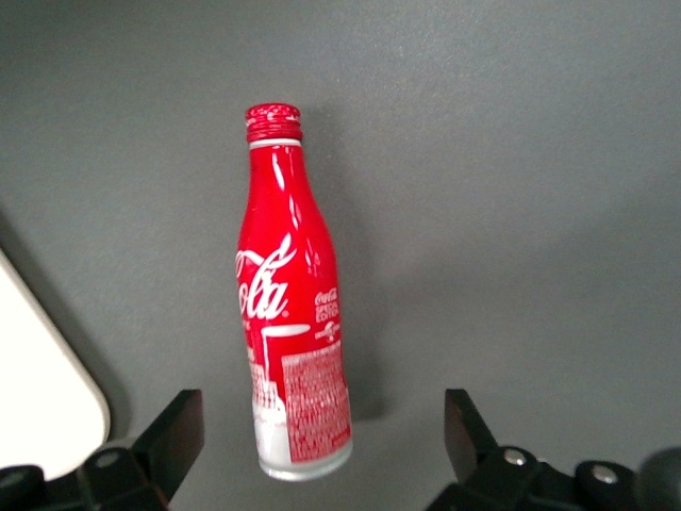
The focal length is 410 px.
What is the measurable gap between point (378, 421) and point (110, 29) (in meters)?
0.280

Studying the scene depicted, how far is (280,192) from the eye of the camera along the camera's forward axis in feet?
0.642

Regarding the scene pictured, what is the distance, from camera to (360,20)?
228 millimetres

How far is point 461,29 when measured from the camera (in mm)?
226

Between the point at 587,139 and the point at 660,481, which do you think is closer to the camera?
the point at 660,481

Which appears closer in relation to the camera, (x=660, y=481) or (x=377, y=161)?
(x=660, y=481)

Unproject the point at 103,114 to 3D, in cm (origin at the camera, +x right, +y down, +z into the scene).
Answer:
(-14.3, -8.4, 24.0)

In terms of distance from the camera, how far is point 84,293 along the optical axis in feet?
0.821

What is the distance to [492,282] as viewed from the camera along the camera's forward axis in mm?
237

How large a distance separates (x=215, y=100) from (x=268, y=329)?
0.137m

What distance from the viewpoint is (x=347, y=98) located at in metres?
0.232

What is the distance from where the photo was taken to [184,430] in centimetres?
12.5

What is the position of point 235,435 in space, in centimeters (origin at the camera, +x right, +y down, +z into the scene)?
(-6.8, 11.2, 25.4)

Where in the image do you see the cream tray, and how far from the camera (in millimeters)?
(44, 394), 254 millimeters

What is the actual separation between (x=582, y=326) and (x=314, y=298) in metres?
0.160

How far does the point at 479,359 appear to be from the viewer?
0.242m

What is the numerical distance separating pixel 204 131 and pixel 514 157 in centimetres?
17.8

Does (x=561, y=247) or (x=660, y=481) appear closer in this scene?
(x=660, y=481)

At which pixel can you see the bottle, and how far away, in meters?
(288, 308), 0.193 meters
